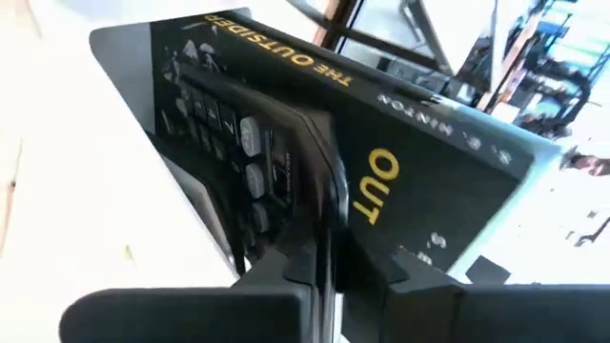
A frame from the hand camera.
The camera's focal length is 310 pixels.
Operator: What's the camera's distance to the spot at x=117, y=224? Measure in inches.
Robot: 10.0 in.
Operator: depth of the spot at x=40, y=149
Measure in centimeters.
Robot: 18.2 cm.
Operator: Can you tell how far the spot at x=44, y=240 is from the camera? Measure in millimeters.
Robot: 212 mm.
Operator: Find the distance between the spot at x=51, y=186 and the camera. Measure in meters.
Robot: 0.198 m.
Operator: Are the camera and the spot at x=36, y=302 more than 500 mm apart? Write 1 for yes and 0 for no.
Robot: 0
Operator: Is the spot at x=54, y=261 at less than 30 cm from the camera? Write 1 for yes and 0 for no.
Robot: 1
